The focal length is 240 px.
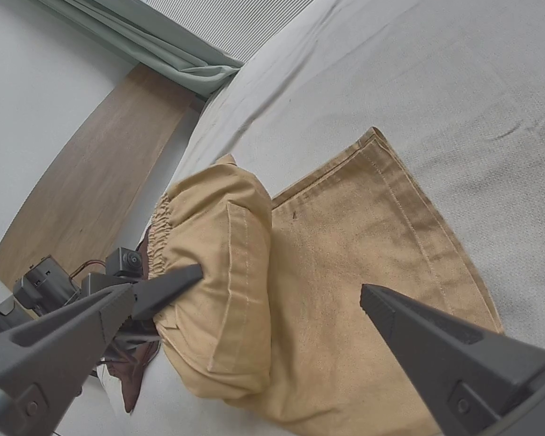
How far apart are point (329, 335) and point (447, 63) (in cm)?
30.7

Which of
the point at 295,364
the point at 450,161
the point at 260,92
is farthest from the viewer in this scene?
the point at 260,92

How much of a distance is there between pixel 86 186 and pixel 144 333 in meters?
0.932

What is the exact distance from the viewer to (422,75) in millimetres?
234

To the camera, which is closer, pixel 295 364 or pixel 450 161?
pixel 450 161

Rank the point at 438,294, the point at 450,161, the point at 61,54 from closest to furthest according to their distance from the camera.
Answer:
1. the point at 438,294
2. the point at 450,161
3. the point at 61,54

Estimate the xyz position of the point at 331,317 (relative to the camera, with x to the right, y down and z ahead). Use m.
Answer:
(0.054, 0.091, 0.220)

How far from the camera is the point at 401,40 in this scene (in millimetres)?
279

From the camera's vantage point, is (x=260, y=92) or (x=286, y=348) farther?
(x=260, y=92)

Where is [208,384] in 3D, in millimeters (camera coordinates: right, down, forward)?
(-40, 115, 151)

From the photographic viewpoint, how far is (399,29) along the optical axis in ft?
0.951

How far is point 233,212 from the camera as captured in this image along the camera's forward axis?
0.178 meters

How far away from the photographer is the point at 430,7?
0.817ft

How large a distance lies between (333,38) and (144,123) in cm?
99.2

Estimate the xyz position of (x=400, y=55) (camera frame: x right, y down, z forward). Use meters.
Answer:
(0.186, -0.215, 0.273)

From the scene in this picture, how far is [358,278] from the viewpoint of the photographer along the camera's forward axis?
21.3 centimetres

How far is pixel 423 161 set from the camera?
0.676 ft

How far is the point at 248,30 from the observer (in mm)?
968

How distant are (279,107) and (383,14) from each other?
28.5 centimetres

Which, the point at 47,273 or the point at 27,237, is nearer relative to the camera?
the point at 47,273

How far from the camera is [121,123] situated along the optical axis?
38.14 inches

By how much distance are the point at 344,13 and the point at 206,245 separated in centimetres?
63.4

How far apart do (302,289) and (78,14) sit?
5.171 ft
